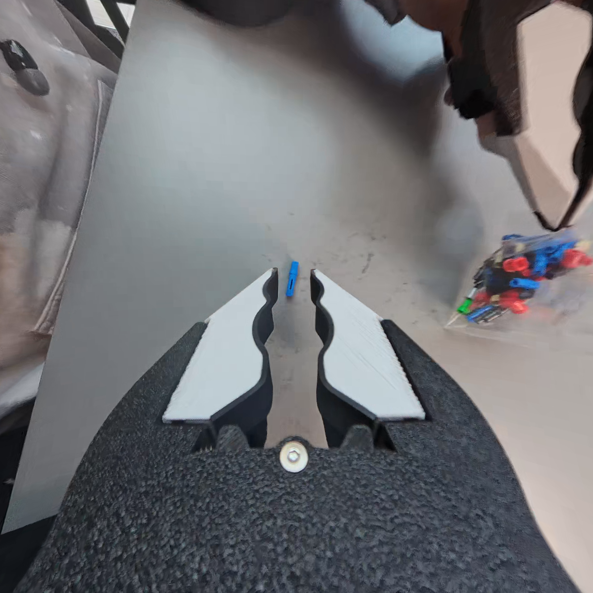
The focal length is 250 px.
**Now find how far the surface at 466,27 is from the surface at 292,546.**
I'd say 18.9 cm.

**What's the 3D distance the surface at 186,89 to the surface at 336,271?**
I'd say 16.6 cm.

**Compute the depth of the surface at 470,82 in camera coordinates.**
Approximately 12.4 cm.

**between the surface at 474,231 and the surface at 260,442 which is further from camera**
The surface at 474,231, I'd say.

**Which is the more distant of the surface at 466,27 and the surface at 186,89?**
Probably the surface at 186,89.

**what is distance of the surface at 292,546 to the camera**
About 4.1 cm.

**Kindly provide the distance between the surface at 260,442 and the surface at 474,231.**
Best guess: 21.4 cm.

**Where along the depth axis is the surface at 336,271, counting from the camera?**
It's roughly 17.5 cm from the lens.

